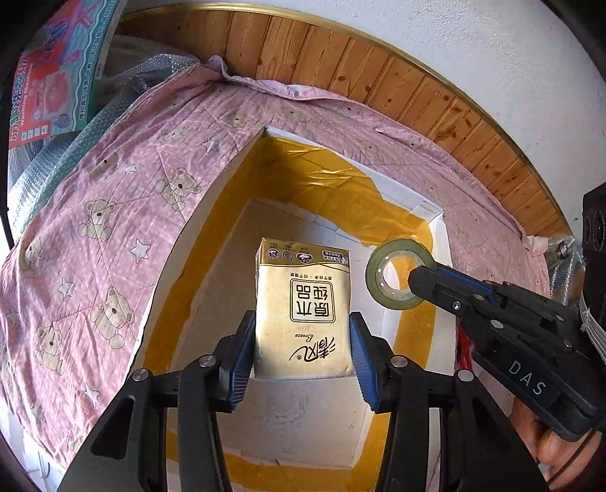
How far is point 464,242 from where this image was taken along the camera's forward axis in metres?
0.434

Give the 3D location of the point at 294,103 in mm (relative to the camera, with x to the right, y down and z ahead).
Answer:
(-19, -352, 452)

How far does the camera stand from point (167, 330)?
165 millimetres

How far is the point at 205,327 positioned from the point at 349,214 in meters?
0.216

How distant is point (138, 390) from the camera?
0.054 metres

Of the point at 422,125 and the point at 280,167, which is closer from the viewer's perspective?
the point at 280,167

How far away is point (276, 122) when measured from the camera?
0.390 metres

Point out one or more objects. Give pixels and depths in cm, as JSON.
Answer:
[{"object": "open box", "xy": [212, 212], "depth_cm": 18.5}]

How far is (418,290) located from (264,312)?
9.4 centimetres

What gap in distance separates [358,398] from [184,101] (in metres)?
0.588

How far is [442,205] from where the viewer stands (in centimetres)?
46.7

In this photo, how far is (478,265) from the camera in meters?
0.414

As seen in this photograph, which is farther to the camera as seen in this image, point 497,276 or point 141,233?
point 497,276

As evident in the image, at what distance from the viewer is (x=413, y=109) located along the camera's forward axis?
438 mm

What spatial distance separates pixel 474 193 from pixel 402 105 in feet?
1.138

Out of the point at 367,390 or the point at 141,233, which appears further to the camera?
the point at 141,233

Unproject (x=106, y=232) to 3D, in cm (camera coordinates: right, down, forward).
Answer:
(-25.1, -3.1, 21.8)

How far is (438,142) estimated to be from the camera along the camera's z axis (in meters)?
0.488
